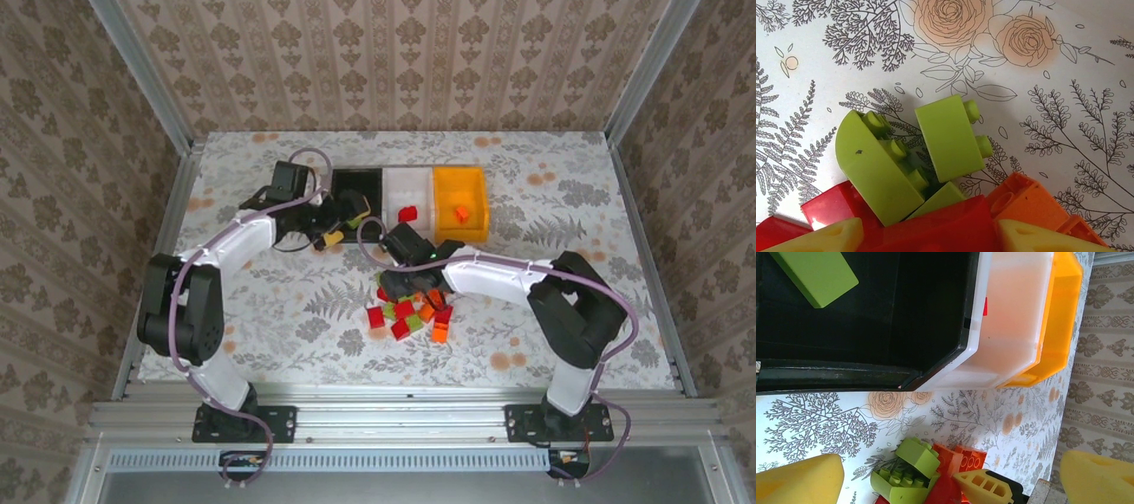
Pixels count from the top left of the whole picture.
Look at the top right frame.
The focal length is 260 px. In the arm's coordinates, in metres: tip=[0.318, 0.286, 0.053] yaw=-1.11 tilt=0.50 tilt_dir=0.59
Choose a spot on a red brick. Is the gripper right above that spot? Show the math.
Red brick: at (925, 230)
Spot straight below the gripper: (930, 231)
Offset right in the image ≈ 0.000 m
Offset up in the image ≈ 0.004 m
Image right, in the arm's axes = (cos(yaw), sin(yaw)) = (cos(-1.11), sin(-1.11)) = (0.445, -0.896)
Image up, in the arm's axes = (-sin(yaw), cos(yaw)) = (0.896, 0.445)
Move = offset right × image right + offset up × image up = 0.000 × (0.445, -0.896) + 0.004 × (0.896, 0.445) = (0.004, 0.002) m
Target = tip + move = (0.318, 0.286) + (0.004, 0.002) = (0.322, 0.288) m
Distance to move = √(0.004² + 0.002²) = 0.004 m
Lined up (within 0.02 m)? 0.004 < 0.02, so yes
